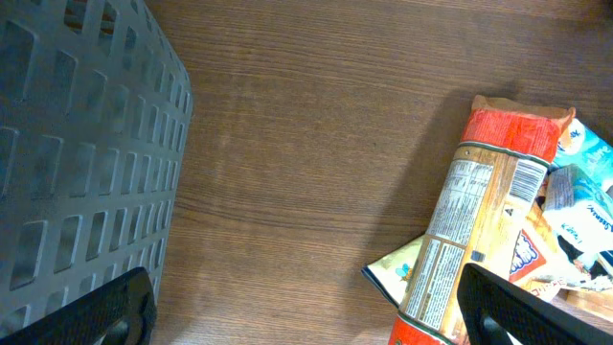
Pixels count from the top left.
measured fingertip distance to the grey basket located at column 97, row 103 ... 15 cm
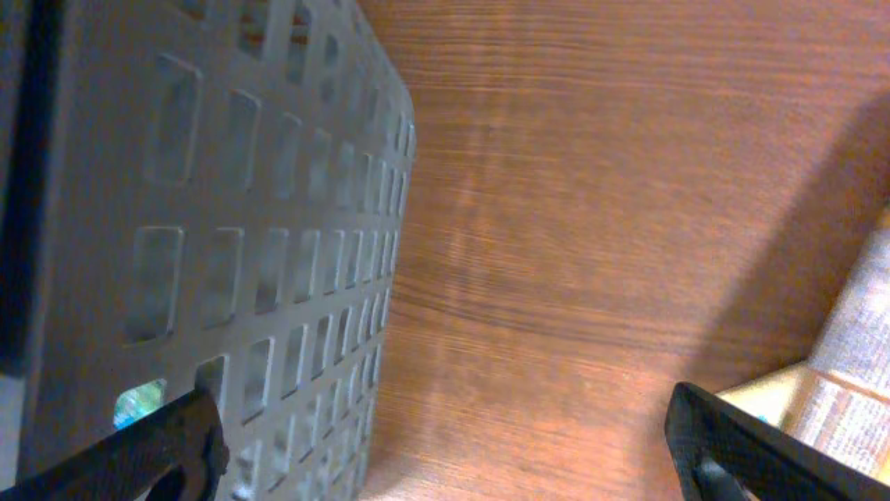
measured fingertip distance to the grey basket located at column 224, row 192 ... 8 cm
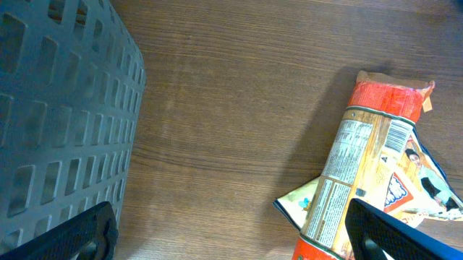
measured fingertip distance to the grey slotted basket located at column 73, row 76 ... 16 cm
